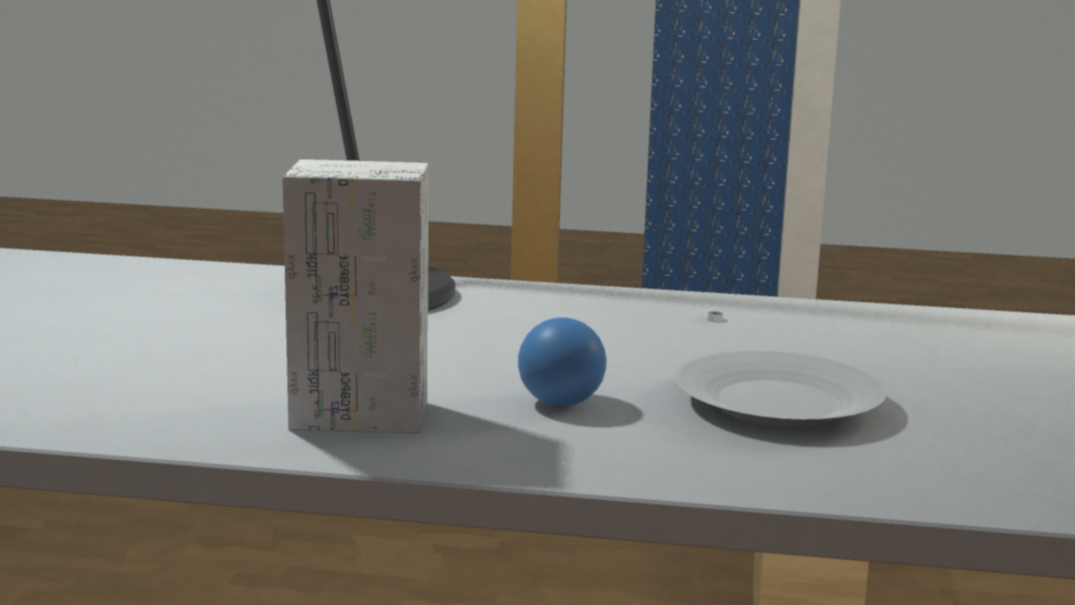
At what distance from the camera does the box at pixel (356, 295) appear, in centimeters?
96.5
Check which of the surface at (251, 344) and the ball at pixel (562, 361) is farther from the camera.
surface at (251, 344)
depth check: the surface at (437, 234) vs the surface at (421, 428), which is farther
surface at (437, 234)
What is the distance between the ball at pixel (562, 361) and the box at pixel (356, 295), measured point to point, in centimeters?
15.9
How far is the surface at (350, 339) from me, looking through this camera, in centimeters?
97.4
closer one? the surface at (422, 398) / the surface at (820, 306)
surface at (422, 398)
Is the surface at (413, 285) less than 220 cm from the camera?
Yes.
